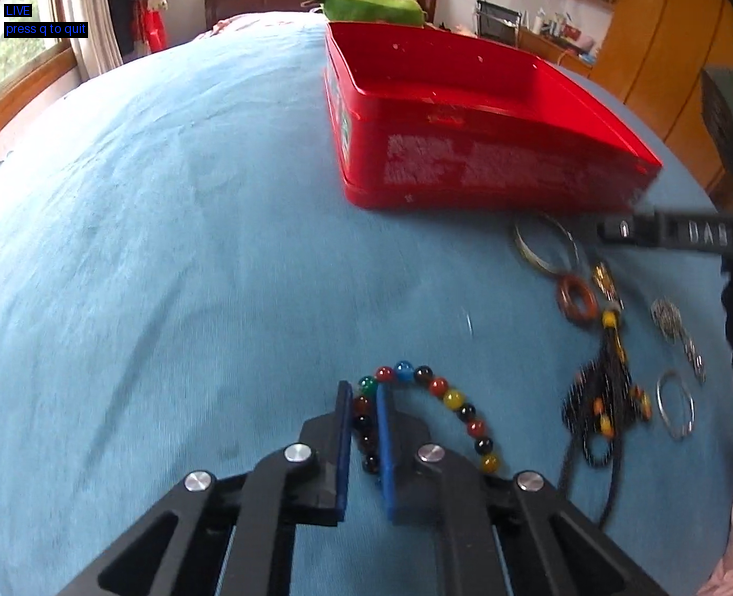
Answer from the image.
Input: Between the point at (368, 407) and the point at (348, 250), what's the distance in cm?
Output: 7.6cm
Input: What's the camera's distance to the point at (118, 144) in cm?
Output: 20.9cm
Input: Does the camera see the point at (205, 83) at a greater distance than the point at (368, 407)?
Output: Yes
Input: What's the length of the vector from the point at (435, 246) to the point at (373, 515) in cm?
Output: 12.9cm
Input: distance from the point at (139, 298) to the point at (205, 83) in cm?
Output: 29.9cm
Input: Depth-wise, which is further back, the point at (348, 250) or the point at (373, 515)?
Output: The point at (348, 250)
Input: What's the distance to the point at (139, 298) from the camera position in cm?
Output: 13.1cm
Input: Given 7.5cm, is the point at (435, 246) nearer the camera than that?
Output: No
